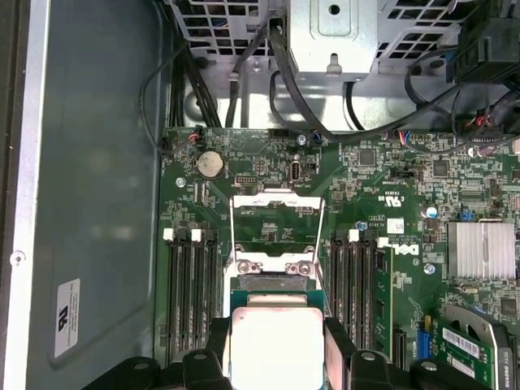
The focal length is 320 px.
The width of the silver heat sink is 0.046 metres.
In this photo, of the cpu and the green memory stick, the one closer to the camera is the cpu.
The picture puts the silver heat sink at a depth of 0.237 metres.
